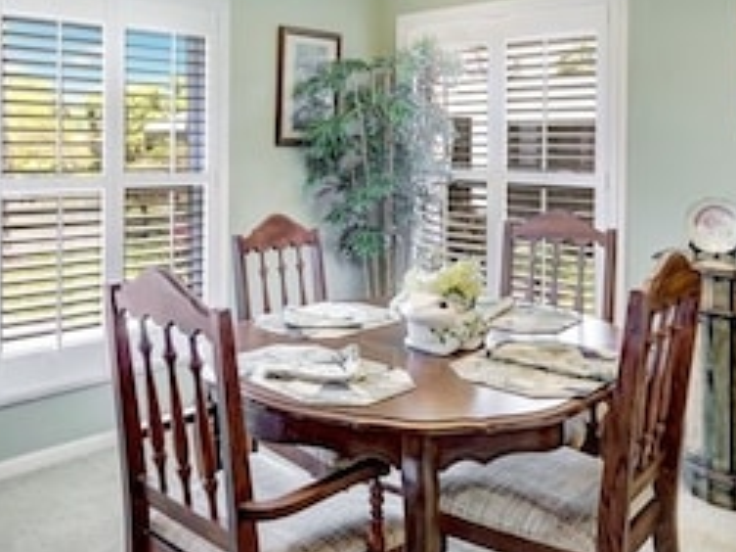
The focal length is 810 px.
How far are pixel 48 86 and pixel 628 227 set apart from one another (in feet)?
8.36

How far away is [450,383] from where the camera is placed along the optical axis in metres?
2.03

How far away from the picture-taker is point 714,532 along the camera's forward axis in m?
3.12

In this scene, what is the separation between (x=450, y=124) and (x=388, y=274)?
86 centimetres

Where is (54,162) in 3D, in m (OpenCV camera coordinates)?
(-1.27, -0.46, 3.12)

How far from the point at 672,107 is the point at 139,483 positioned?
9.01 feet

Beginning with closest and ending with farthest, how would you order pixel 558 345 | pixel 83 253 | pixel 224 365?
1. pixel 224 365
2. pixel 558 345
3. pixel 83 253

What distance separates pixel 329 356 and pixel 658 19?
232 cm

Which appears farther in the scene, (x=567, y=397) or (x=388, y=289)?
(x=388, y=289)

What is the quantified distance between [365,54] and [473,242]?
46.7 inches

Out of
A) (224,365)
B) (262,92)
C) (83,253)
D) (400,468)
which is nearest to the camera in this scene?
(224,365)

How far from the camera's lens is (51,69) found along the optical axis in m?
3.05

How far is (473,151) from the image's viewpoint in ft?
13.8

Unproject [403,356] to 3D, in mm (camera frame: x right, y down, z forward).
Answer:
(77, 199, 2248)

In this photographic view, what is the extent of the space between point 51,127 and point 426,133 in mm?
1837

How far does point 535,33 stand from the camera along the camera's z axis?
3.88m

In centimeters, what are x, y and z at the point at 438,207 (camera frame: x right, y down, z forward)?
(34, -38, 434)

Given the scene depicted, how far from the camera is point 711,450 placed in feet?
10.9

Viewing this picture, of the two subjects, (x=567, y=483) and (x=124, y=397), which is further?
(x=567, y=483)

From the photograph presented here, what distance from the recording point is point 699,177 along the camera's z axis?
3551mm

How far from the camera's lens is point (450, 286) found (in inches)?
89.6

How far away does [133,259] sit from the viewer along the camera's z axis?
3.47 metres

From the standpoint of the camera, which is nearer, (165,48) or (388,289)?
(165,48)
